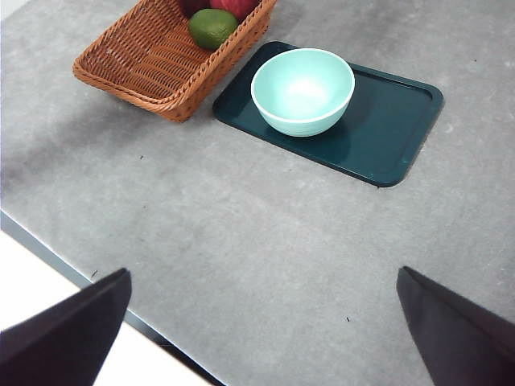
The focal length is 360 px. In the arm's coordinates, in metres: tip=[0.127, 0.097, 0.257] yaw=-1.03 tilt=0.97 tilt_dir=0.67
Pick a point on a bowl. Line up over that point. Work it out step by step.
Bowl: pixel (303, 90)
Spot straight below the gripper: (315, 375)
Offset right in the picture ≈ 0.012 m, after correcting for the viewing angle (in raw pixels, the point is left of the landing spot)
Offset up in the picture ≈ 0.330 m
Picture right, in the arm's axes = (cos(yaw), sin(yaw)) = (cos(-1.03), sin(-1.03)) = (0.515, -0.857)
Picture up, in the arm's axes = (-sin(yaw), cos(yaw)) = (0.857, 0.515)
Move = offset right × picture right + offset up × picture up = 0.012 × (0.515, -0.857) + 0.330 × (0.857, 0.515) = (0.289, 0.160) m
Target = tip + move = (0.127, 0.097) + (0.289, 0.160) = (0.416, 0.257) m
Length of the move = √(0.289² + 0.160²) = 0.330 m
Lined up already (within 0.02 m)? 0.330 ≥ 0.02, so no
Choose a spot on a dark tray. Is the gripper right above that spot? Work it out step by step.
Dark tray: pixel (386, 129)
Spot straight below the gripper: (315, 375)
Offset right in the picture ≈ 0.107 m
Offset up in the picture ≈ 0.265 m
Picture right, in the arm's axes = (cos(yaw), sin(yaw)) = (cos(-1.03), sin(-1.03)) = (0.515, -0.857)
Picture up, in the arm's axes = (-sin(yaw), cos(yaw)) = (0.857, 0.515)
Move = offset right × picture right + offset up × picture up = 0.107 × (0.515, -0.857) + 0.265 × (0.857, 0.515) = (0.282, 0.045) m
Target = tip + move = (0.127, 0.097) + (0.282, 0.045) = (0.409, 0.142) m
Length of the move = √(0.282² + 0.045²) = 0.286 m
Lined up (within 0.02 m)? 0.286 ≥ 0.02, so no
